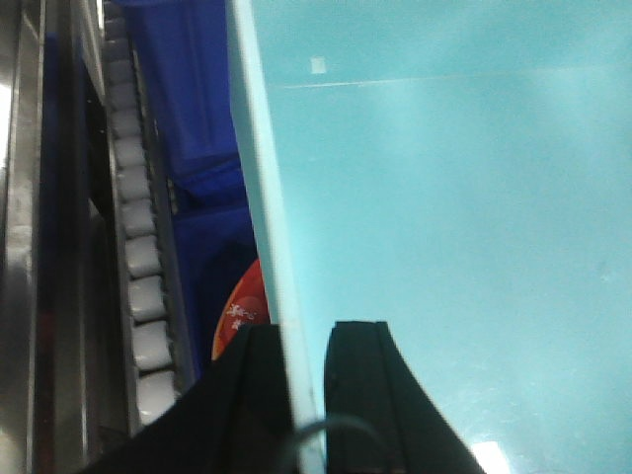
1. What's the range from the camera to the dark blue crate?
~46.1 cm
